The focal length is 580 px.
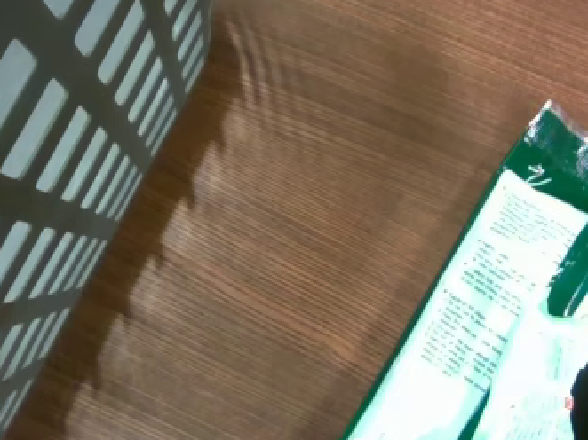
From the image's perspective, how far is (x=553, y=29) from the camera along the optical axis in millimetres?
351

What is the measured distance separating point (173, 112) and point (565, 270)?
23.1cm

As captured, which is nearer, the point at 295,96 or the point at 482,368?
the point at 482,368

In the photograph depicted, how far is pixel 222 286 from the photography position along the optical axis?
0.326 meters

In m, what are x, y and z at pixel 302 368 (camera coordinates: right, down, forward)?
(0.004, 0.081, 0.321)

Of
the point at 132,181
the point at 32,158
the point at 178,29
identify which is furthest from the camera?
the point at 132,181

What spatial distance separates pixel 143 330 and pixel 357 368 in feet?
0.396

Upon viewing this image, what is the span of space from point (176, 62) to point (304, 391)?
0.611ft

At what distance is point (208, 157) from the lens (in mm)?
335

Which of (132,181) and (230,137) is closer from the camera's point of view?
(132,181)

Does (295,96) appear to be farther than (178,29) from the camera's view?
Yes

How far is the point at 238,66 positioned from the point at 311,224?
105 mm

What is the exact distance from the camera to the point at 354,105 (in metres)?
0.341

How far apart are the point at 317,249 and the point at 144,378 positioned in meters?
0.119

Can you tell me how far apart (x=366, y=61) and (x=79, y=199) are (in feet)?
0.632

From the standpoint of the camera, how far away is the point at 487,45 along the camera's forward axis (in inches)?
13.73

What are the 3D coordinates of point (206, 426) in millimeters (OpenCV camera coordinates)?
(-48, 112, 316)

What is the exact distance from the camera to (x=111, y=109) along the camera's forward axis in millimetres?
221

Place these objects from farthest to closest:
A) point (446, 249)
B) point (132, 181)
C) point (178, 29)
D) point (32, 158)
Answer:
1. point (446, 249)
2. point (132, 181)
3. point (178, 29)
4. point (32, 158)

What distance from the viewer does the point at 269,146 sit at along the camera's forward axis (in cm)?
33.7

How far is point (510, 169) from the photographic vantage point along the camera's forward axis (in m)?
0.333

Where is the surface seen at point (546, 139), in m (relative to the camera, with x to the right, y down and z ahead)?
(0.146, -0.047, 0.337)

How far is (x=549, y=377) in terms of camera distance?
28.4 centimetres
